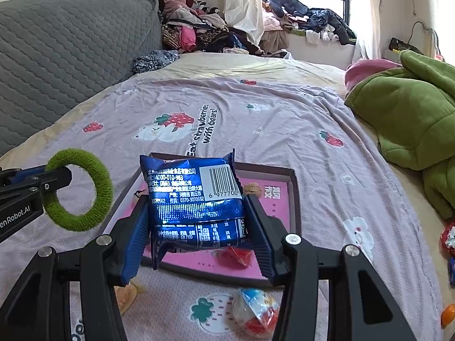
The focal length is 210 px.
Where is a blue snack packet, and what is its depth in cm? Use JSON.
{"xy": [196, 199], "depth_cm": 10.8}
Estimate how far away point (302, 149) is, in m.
0.47
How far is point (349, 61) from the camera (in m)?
2.11
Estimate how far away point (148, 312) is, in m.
0.20
